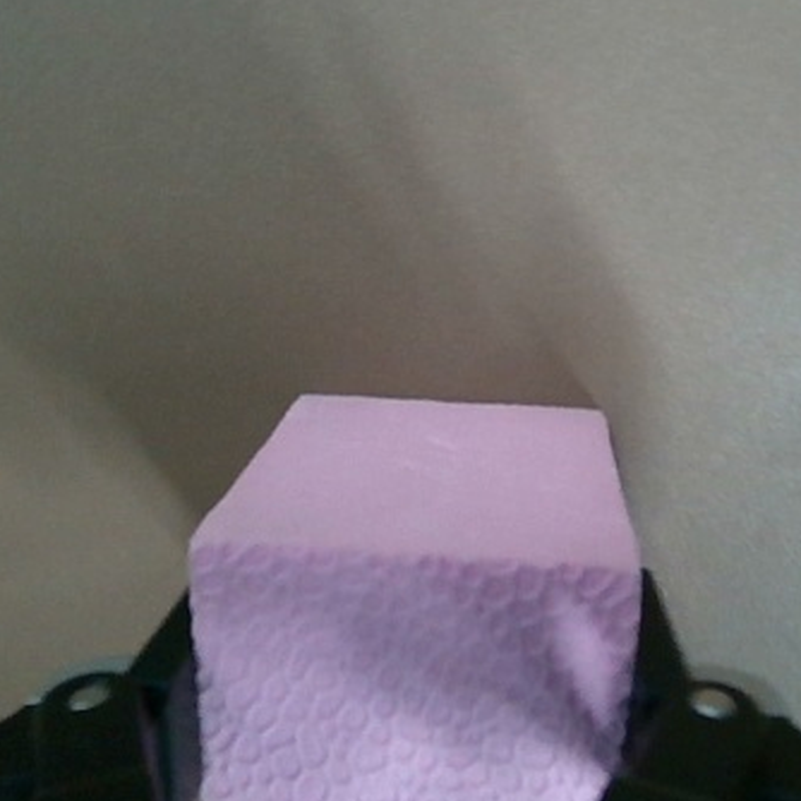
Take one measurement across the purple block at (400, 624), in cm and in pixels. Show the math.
True size ≈ 5.9 cm
Edge pixels: (195, 624), (636, 624)
Size in the image = 636 - 195 = 441 px
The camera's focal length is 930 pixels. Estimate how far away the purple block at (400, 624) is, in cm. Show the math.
Depth = focal length × true size / size in the image = 930 × 5.9 / 441 = 12.4 cm
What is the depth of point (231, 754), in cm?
12.7
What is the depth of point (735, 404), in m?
0.18
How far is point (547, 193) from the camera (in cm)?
17.1
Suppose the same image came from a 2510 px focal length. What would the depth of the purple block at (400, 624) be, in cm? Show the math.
Depth = focal length × true size / size in the image = 2510 × 5.9 / 441 = 33.6 cm
